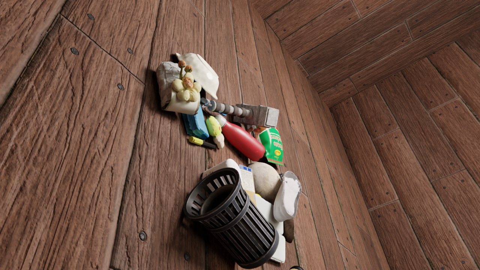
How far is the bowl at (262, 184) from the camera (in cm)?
129.4
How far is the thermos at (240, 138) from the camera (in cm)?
125.8
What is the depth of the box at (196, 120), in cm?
111.1
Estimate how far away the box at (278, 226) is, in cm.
112.5
